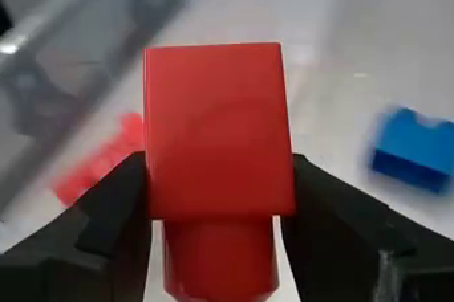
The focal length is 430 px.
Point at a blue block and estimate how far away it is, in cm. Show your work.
Position in the image: (418, 150)
Edge pixels: (407, 183), (427, 125)
Span in pixels = √((427 − 407)² + (183 − 125)²) = 61 px
Real span ≈ 4.8 cm
Distance = focal length × real span ÷ span in pixels = 430 × 4.8 ÷ 61 = 33.8 cm
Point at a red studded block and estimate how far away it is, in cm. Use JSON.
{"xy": [218, 130], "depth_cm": 9.4}
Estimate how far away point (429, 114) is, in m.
0.378
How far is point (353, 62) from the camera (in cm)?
43.8
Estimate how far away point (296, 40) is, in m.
0.476
